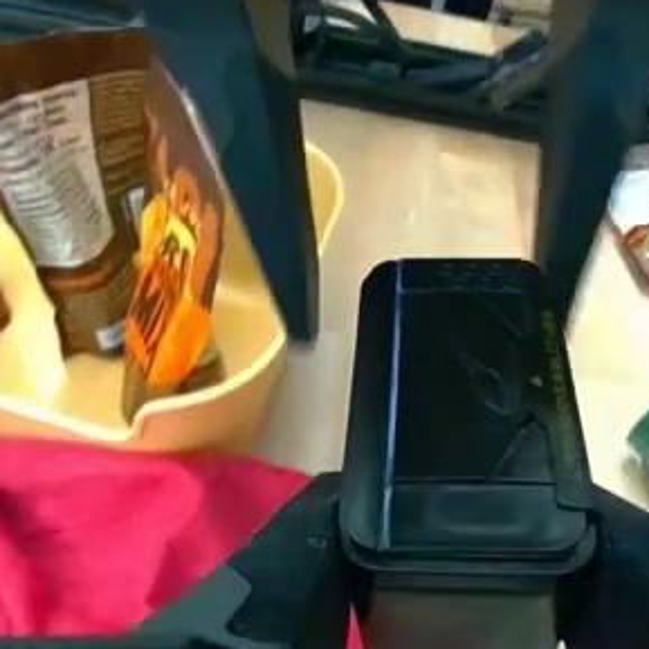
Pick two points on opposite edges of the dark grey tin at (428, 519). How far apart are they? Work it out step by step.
Actual span: about 3.0 cm
Edges: (337, 519), (591, 519)
Apparent span = 591 - 337 = 254 px
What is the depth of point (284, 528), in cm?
8.5
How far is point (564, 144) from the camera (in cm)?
12.0
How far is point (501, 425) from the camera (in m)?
0.096
